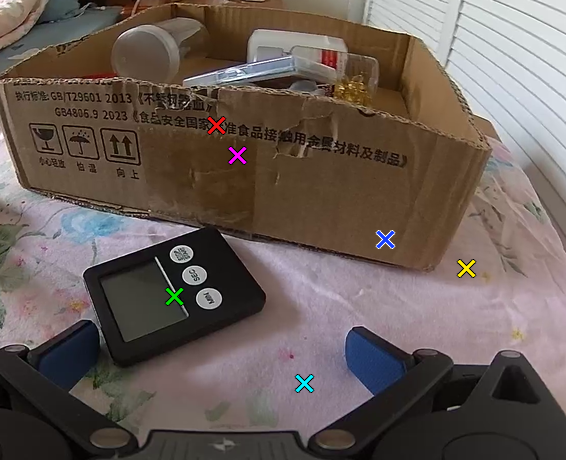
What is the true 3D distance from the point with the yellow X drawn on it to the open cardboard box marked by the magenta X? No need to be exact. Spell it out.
Five inches

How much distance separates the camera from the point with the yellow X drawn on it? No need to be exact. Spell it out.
Eight inches

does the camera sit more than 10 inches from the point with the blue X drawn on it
No

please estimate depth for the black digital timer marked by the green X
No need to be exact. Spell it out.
Six inches

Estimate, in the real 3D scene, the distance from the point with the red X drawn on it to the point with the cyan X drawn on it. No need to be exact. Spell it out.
Four inches

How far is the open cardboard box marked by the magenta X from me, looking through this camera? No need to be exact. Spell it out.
Six inches

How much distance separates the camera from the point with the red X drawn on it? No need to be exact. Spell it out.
Six inches

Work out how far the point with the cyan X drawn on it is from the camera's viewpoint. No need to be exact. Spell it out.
Six inches

